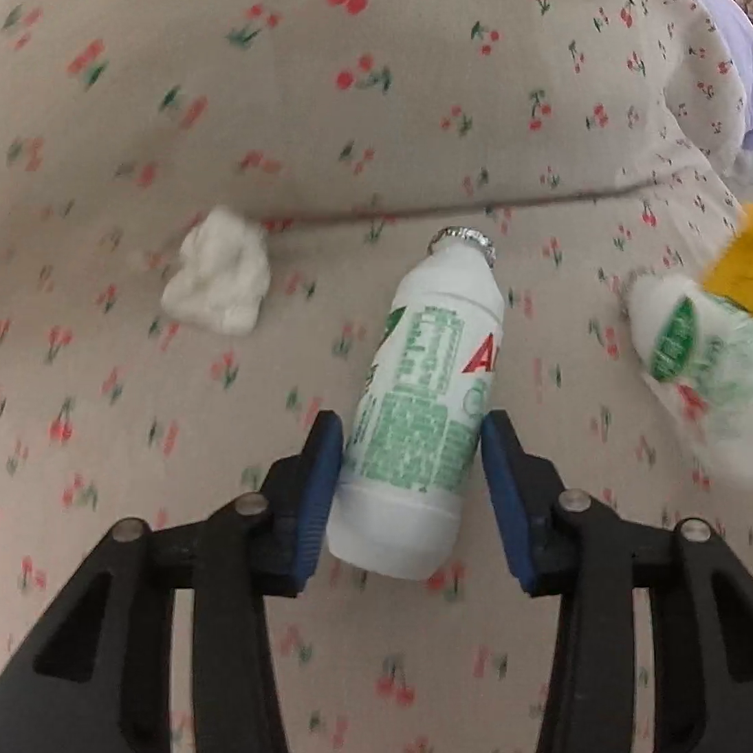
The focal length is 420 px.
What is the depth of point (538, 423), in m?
0.151
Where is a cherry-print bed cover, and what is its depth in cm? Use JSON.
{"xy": [290, 105], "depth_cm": 11.3}
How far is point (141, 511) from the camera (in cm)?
11.3
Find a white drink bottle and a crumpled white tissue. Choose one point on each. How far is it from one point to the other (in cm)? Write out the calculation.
White drink bottle: at (421, 394), depth ≈ 11.5 cm
Crumpled white tissue: at (219, 280), depth ≈ 14.2 cm
Gap across the image ≈ 8.0 cm
Depth gap = 14.2 − 11.5 = 2.7 cm
Straight-line distance = √(gap across the image² + depth gap²) = √(8.0² + 2.7²) = 8.4 cm
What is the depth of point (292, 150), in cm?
12.6
